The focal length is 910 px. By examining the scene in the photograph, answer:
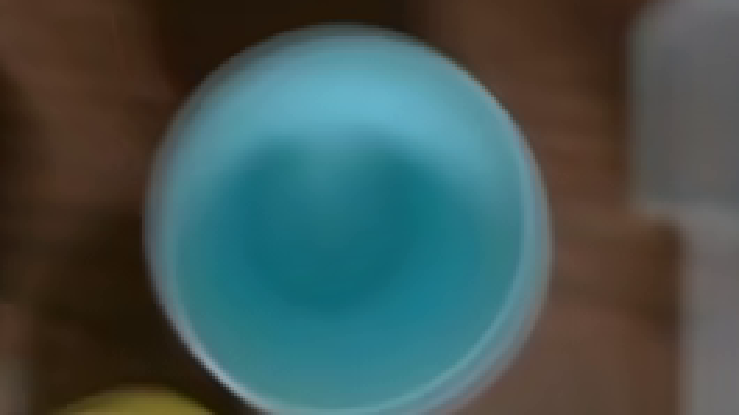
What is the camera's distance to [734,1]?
0.280 metres

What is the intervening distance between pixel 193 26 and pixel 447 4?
0.245ft

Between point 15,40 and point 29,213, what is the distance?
4.8 centimetres

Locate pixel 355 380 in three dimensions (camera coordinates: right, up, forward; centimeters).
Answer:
(-0.2, -3.7, 20.4)

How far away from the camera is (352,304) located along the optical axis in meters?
0.260

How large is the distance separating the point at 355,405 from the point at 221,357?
29 mm

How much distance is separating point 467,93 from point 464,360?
5.5 centimetres

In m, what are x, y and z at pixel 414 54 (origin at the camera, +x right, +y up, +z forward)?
(0.010, 0.032, 0.186)

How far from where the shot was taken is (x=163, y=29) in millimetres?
262

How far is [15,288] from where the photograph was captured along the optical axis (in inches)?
10.10

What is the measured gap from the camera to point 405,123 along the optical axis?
0.217 m

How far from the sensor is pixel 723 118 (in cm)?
28.1

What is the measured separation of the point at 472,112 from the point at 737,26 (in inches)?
5.47

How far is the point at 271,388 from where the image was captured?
18.5 cm

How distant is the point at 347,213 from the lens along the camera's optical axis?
0.263 meters

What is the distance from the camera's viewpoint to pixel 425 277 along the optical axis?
25.0 centimetres

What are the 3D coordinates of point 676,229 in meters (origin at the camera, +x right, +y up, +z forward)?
(0.097, -0.007, 0.279)

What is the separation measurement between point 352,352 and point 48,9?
128 mm
